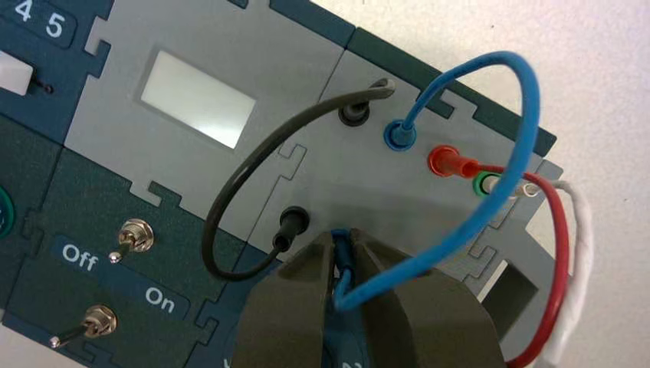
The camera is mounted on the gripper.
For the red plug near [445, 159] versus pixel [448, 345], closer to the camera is pixel [448, 345].
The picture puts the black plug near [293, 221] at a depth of 0.139 m.
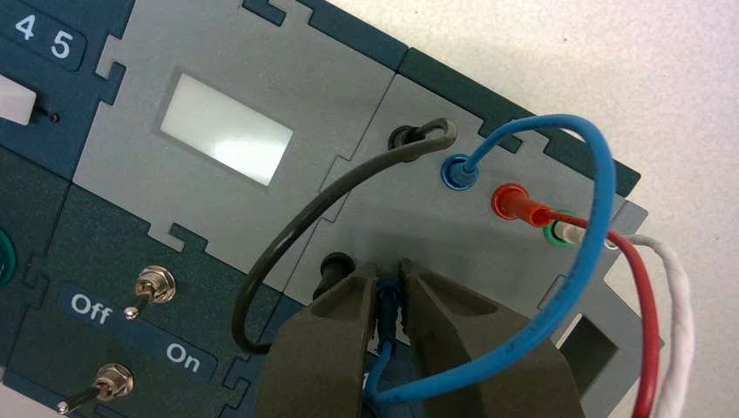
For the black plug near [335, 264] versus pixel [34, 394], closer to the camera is the black plug near [335, 264].
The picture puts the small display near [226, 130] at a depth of 0.144 m.
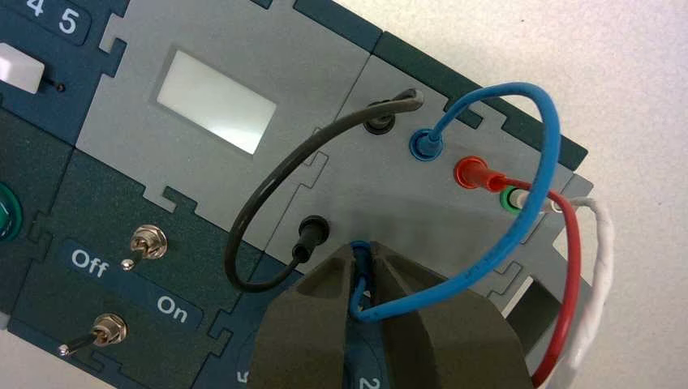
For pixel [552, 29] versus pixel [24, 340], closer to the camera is pixel [552, 29].
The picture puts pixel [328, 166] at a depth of 0.149 m.
